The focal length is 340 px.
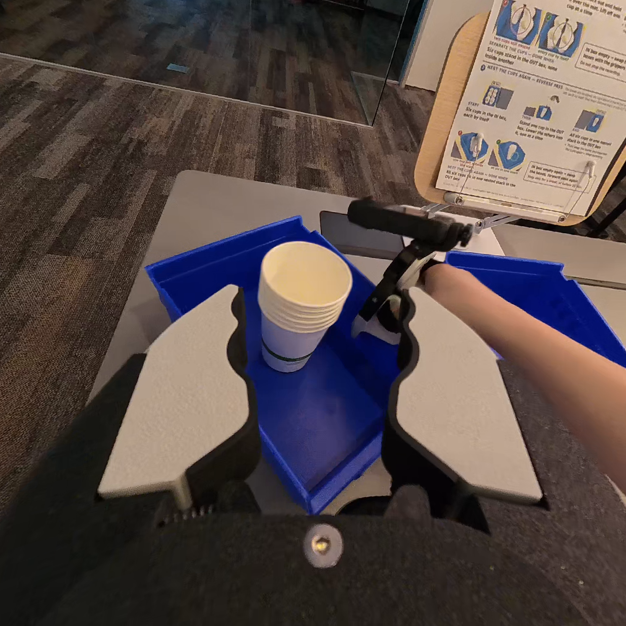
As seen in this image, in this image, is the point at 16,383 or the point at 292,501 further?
the point at 16,383

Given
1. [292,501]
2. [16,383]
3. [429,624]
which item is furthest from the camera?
[16,383]

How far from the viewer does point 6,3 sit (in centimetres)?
287.3

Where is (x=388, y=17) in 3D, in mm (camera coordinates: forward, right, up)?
(4464, 1027, 3986)

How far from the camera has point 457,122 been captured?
469 mm

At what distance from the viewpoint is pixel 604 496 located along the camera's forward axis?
59 millimetres

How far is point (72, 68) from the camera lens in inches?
93.96

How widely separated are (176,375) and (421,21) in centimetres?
437.7

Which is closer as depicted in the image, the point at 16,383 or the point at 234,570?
the point at 234,570

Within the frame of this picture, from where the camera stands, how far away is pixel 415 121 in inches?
118.63

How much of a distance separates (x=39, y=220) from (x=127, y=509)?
1843 millimetres

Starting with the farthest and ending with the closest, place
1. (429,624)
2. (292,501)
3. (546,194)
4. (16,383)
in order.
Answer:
(16,383) → (546,194) → (292,501) → (429,624)

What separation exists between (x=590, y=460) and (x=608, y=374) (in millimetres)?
244

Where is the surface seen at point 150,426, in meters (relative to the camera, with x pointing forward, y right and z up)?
(0.072, -0.034, -0.024)

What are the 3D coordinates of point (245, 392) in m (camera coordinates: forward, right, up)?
(0.080, -0.016, -0.019)

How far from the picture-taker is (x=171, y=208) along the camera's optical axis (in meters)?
0.577

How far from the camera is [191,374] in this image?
0.086 metres

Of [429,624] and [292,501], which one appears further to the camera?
[292,501]

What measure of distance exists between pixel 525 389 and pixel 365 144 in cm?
279.7

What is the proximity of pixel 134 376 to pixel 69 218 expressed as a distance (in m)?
1.786

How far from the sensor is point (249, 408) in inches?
3.00

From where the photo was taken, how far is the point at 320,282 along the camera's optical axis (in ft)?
1.059
